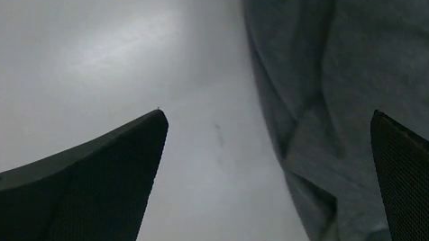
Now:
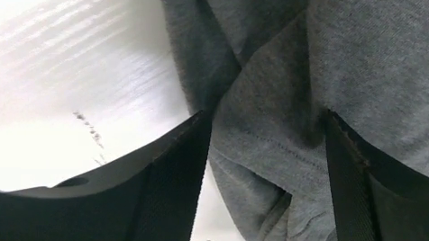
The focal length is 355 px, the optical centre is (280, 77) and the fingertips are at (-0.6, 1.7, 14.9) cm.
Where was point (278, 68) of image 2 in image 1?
[316, 121]
